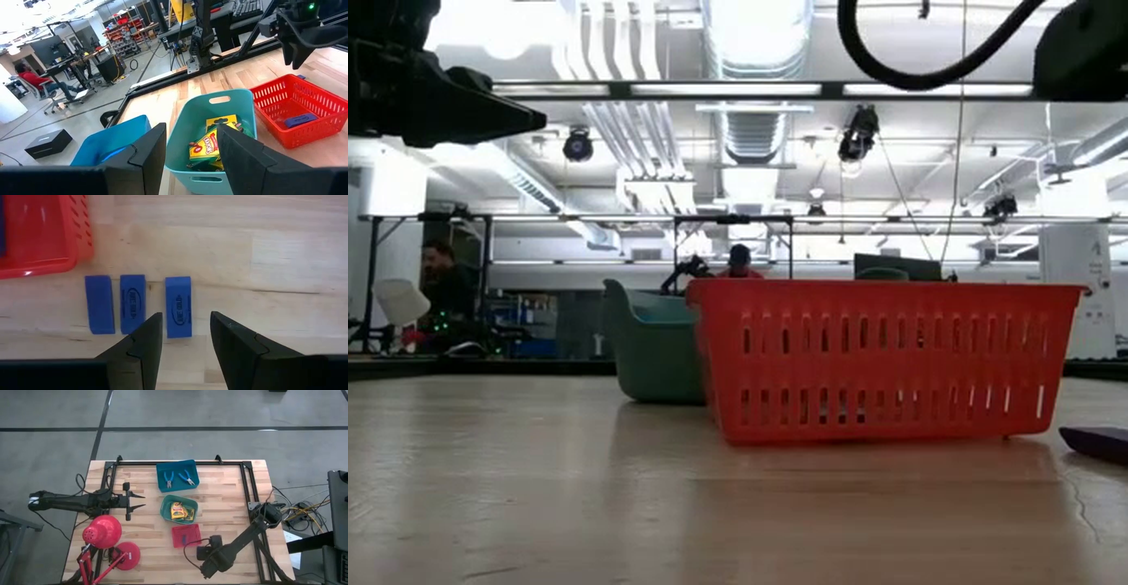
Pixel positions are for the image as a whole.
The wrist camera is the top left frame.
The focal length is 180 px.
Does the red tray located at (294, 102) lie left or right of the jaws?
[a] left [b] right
b
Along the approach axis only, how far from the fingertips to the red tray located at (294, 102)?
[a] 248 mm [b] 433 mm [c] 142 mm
a
